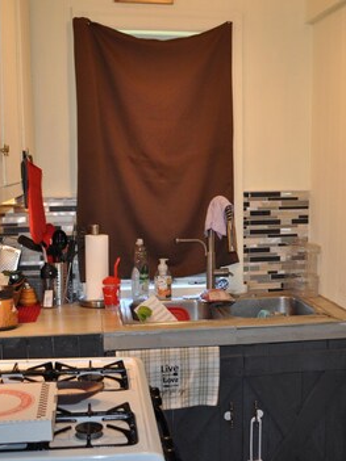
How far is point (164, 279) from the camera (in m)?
3.19
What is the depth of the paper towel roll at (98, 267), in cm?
303.5
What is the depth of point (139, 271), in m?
3.22
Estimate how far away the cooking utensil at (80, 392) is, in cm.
186.8
